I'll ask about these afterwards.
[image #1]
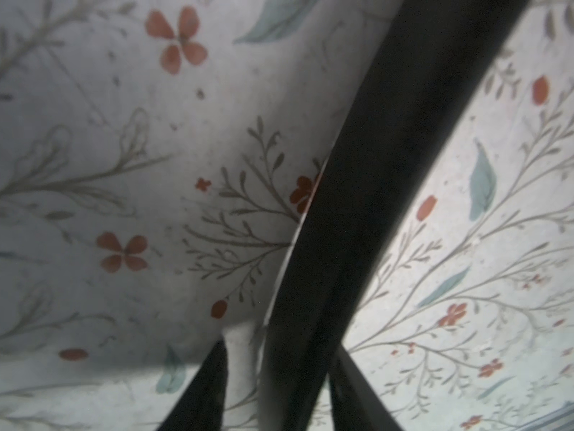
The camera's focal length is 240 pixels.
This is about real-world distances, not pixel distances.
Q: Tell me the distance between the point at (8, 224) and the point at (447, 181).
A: About 13.2 cm, straight-line.
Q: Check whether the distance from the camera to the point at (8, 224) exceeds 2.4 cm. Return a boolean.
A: true
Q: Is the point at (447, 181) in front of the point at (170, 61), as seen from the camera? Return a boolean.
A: false
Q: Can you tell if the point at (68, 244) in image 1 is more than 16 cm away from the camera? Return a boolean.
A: false
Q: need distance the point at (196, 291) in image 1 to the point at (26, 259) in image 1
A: Around 4.6 cm.
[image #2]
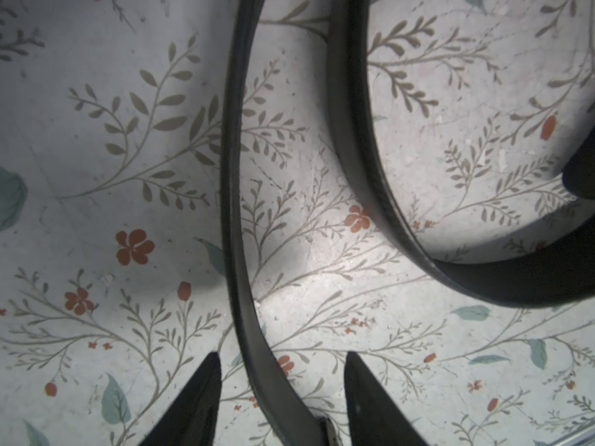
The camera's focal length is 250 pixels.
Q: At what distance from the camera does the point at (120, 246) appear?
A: Looks like 10.5 cm.
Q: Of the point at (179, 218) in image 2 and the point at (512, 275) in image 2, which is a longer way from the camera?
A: The point at (512, 275) in image 2.
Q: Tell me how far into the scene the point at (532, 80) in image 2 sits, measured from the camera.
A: It's roughly 12.3 cm from the lens.
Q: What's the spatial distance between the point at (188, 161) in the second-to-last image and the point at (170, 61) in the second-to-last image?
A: My estimate is 2.1 cm.
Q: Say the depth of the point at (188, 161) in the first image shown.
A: Somewhere near 6.3 cm.
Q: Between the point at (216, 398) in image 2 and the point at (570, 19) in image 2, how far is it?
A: About 20.8 cm, straight-line.
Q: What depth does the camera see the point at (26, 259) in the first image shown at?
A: It's 6.2 cm away.
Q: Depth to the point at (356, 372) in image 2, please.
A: Depth: 8.3 cm.
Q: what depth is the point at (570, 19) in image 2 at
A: It's roughly 11.9 cm from the lens.
